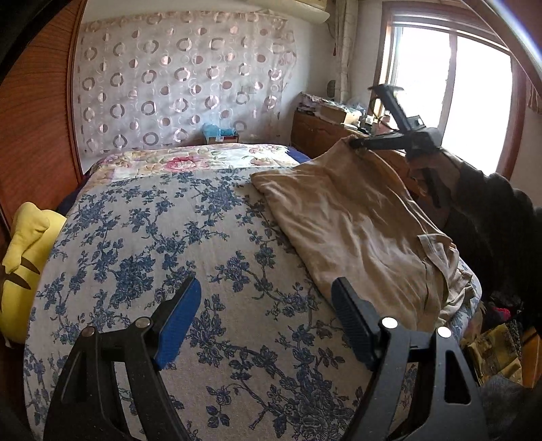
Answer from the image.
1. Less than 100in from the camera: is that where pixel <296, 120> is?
Yes
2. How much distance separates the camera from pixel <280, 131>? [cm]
Roughly 218.1cm
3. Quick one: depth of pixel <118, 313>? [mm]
Roughly 144mm
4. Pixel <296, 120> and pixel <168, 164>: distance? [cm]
Roughly 163.3cm
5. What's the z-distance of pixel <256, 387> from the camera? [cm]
Roughly 12.3cm
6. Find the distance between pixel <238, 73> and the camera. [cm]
Roughly 161.6cm
